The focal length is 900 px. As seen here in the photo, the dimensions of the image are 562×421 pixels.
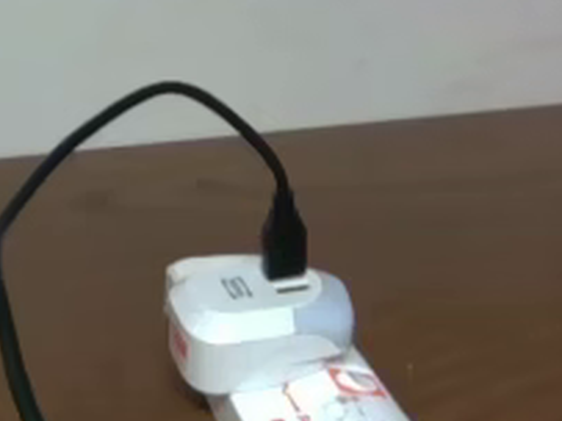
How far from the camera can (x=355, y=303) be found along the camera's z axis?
0.470 m

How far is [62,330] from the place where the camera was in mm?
425

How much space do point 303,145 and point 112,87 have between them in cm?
13.8

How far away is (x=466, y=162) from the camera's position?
63.6 centimetres

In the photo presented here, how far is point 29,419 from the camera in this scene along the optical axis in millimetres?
361

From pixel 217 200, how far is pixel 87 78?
133mm

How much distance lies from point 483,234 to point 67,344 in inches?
9.91

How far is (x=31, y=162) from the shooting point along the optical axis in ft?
1.973

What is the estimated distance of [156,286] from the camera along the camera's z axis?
0.468 m

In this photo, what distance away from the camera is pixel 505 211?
57.5 centimetres

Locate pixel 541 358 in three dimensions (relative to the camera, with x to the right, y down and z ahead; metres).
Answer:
(0.113, 0.068, 0.441)

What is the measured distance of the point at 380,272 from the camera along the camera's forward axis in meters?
0.500

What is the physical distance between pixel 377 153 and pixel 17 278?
0.913 ft

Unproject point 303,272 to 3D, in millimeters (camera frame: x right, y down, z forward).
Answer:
(7, 25, 370)

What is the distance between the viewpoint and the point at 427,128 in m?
0.691

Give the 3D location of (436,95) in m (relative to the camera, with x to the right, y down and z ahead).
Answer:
(0.107, -0.082, 0.713)

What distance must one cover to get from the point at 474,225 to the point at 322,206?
8.5 cm

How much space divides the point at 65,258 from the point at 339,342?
18.7 cm
